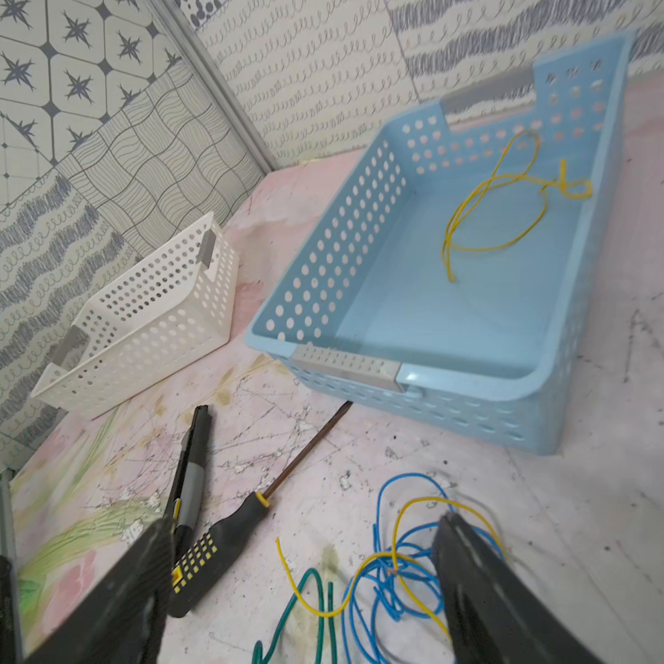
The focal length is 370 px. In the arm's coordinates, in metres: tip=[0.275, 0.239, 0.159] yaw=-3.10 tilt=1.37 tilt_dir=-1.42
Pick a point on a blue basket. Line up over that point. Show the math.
Blue basket: pixel (456, 355)
Where the gripper would land: (460, 661)
Offset right in the image ≈ 0.051 m
Offset up in the image ≈ 0.157 m
Image right, in the arm's axes = (cos(yaw), sin(yaw)) = (cos(-3.10), sin(-3.10)) = (-0.999, -0.042)
Image up, in the arm's axes = (-sin(yaw), cos(yaw)) = (0.042, -0.999)
Move = offset right * image right + offset up * image up = 0.051 * (-0.999, -0.042) + 0.157 * (0.042, -0.999) = (-0.044, -0.159) m
New position = tip + move = (0.275, 0.239) + (-0.044, -0.159) = (0.231, 0.080) m
Distance to move = sqrt((-0.044)^2 + (-0.159)^2) = 0.165 m
Lined up before the move (within 0.02 m)? 0.165 >= 0.02, so no
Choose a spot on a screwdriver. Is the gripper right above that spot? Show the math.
Screwdriver: pixel (215, 551)
Where the gripper would land: (460, 661)
Offset right in the image ≈ -0.145 m
Offset up in the image ≈ 0.065 m
Image right, in the arm's axes = (cos(yaw), sin(yaw)) = (cos(-3.10), sin(-3.10)) = (-0.999, -0.042)
Image up, in the arm's axes = (-sin(yaw), cos(yaw)) = (0.042, -0.999)
Move = offset right * image right + offset up * image up = -0.145 * (-0.999, -0.042) + 0.065 * (0.042, -0.999) = (0.148, -0.059) m
New position = tip + move = (0.275, 0.239) + (0.148, -0.059) = (0.423, 0.180) m
Distance to move = sqrt(0.148^2 + (-0.059)^2) = 0.159 m
Lined up (within 0.02 m)? 0.159 >= 0.02, so no
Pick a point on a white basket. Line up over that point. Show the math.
White basket: pixel (160, 321)
Where the gripper would land: (460, 661)
Offset right in the image ≈ -0.231 m
Offset up in the image ≈ 0.293 m
Image right, in the arm's axes = (cos(yaw), sin(yaw)) = (cos(-3.10), sin(-3.10)) = (-0.999, -0.042)
Image up, in the arm's axes = (-sin(yaw), cos(yaw)) = (0.042, -0.999)
Move = offset right * image right + offset up * image up = -0.231 * (-0.999, -0.042) + 0.293 * (0.042, -0.999) = (0.243, -0.283) m
New position = tip + move = (0.275, 0.239) + (0.243, -0.283) = (0.518, -0.044) m
Distance to move = sqrt(0.243^2 + (-0.283)^2) = 0.373 m
Lined up before the move (within 0.02 m)? 0.373 >= 0.02, so no
